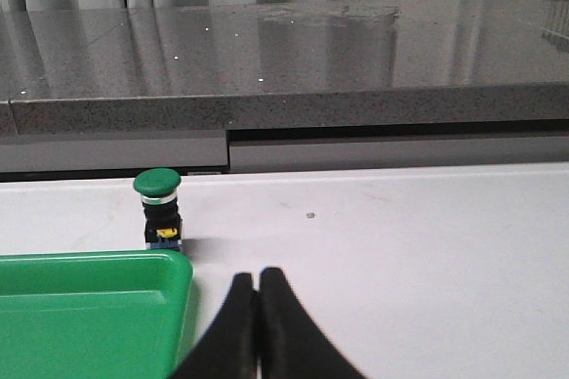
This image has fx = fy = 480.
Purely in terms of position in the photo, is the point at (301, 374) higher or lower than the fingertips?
lower
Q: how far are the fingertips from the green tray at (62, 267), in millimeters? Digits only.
312
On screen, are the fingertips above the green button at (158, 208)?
no
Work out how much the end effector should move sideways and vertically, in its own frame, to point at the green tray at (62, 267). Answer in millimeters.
left 156, then down 132
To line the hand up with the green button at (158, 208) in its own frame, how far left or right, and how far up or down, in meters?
left 0.082, then down 0.091
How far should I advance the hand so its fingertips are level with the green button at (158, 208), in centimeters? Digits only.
25.8
